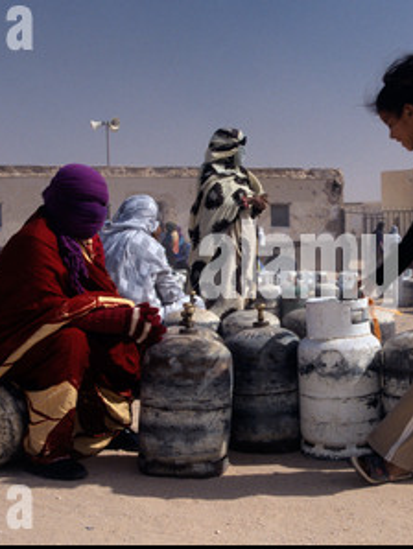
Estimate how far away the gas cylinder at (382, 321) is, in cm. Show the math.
Opposite edges: (380, 306), (381, 343)
Actual size ≈ 30.6 cm
Size in pixels = sqrt((381 - 380)^2 + (343 - 306)^2) = 37 px
Focal length ≈ 730 px
Distance from the camera = focal length * actual size / size in pixels = 730 * 30.6 / 37 = 603.7 cm
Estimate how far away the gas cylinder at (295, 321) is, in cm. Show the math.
Opposite edges: (300, 307), (300, 339)
Actual size ≈ 26.0 cm
Size in pixels = 339 - 307 = 32 px
Distance from the camera = focal length * actual size / size in pixels = 730 * 26.0 / 32 = 593.1 cm
